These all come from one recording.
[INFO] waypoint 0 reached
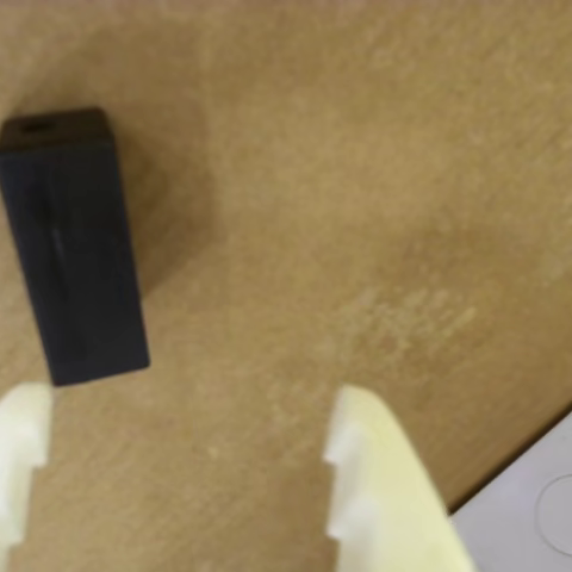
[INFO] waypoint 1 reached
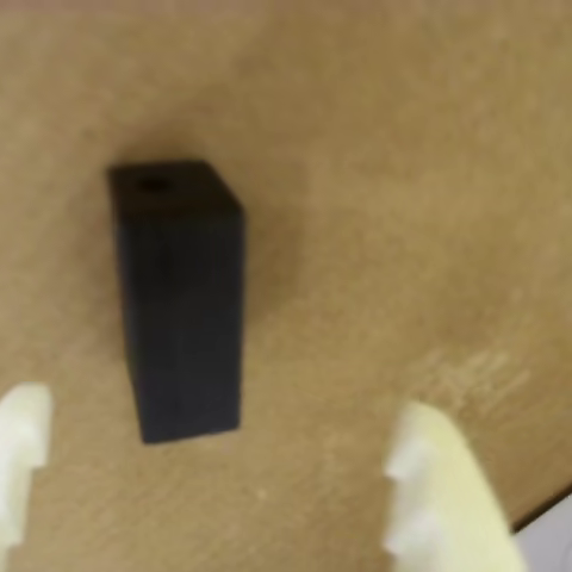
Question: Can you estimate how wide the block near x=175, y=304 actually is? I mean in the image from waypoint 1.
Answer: 0.7 in.

